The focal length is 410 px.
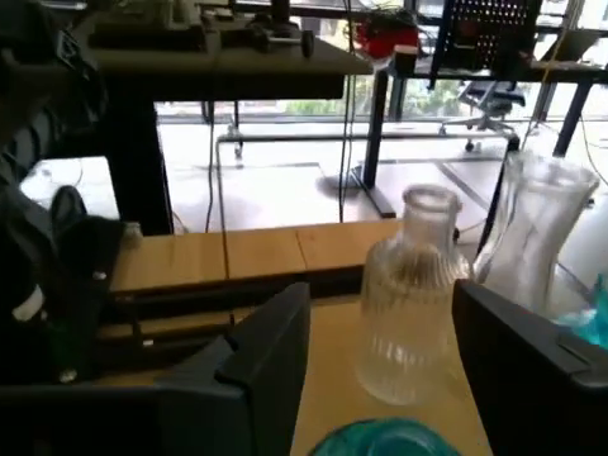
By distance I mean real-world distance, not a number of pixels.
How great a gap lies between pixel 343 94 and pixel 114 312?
1.674 feet

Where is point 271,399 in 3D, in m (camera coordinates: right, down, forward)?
(-0.005, 0.029, 0.070)

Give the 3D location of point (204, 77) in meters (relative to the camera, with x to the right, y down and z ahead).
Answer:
(-0.141, -0.216, 0.603)

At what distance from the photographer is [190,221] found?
6.819 feet

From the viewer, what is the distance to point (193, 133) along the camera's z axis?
10.054 feet

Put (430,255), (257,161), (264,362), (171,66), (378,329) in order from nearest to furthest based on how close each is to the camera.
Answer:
(264,362) → (430,255) → (378,329) → (171,66) → (257,161)

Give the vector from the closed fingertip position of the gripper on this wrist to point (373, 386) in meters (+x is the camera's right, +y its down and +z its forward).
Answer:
(0.022, 0.079, 0.142)

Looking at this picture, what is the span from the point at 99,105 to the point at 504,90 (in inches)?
128.04

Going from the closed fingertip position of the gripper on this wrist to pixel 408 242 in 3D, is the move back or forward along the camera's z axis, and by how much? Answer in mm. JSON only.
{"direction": "forward", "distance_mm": 111}

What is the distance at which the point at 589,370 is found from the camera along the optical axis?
56 millimetres

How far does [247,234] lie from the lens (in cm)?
47.7

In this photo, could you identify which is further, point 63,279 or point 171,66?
point 171,66

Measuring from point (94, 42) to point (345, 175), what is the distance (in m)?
2.044

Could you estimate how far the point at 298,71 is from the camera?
638mm

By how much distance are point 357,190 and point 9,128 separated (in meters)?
2.176

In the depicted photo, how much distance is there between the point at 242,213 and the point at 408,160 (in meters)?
1.332

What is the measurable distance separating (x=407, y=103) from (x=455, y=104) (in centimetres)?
42.1

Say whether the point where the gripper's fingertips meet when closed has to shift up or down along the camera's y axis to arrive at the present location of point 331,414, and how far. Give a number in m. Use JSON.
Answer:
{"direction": "down", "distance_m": 0.091}

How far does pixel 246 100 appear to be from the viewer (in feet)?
2.118

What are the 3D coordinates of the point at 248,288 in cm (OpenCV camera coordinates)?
(-4.7, 5.2, 36.2)

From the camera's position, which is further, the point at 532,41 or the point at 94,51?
the point at 532,41

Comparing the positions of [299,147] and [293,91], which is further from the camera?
[299,147]

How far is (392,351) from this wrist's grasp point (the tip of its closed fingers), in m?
0.141

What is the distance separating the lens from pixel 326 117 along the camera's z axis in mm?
3204

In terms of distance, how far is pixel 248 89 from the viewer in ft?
2.077

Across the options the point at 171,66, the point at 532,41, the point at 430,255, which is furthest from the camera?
the point at 532,41

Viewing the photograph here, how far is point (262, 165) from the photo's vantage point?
2675 millimetres
